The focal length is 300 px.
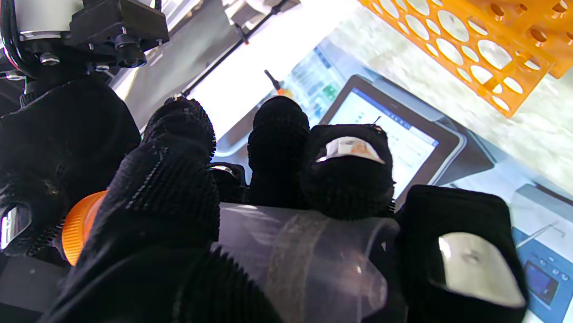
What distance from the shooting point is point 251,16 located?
1639 mm

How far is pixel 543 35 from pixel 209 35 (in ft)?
6.398

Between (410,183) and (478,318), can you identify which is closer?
(478,318)

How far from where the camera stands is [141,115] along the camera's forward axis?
178.9 centimetres

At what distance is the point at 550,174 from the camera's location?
1.307ft

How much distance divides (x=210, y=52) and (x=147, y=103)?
1.818 feet

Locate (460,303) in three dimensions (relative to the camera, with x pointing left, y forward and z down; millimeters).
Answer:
(-41, 72, 34)

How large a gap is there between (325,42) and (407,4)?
0.832 m

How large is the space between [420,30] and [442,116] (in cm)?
54.4

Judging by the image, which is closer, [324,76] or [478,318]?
[478,318]

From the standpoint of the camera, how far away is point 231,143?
3.671ft

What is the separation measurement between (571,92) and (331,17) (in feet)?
1.853

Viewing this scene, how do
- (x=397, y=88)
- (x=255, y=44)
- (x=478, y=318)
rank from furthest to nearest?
(x=255, y=44)
(x=397, y=88)
(x=478, y=318)

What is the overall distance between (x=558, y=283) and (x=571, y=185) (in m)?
0.202

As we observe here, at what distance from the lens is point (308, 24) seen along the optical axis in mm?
1182

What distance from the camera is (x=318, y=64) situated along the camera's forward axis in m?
1.036

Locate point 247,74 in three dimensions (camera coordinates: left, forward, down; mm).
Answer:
(171, 1291, -379)

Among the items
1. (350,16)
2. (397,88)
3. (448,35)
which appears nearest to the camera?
(448,35)

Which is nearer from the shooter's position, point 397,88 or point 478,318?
point 478,318

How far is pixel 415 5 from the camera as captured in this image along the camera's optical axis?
9.68 inches

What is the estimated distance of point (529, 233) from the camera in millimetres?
532

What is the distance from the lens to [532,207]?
55.0cm

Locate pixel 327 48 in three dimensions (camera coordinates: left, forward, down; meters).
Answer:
(-0.138, 1.024, -0.382)
